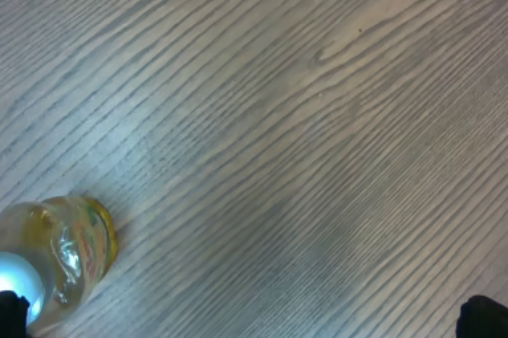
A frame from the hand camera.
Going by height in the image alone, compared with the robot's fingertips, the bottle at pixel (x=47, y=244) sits higher.
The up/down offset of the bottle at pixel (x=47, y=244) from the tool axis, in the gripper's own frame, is 4.1 centimeters down.
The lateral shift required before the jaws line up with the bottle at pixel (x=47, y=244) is 9.1 centimeters left.
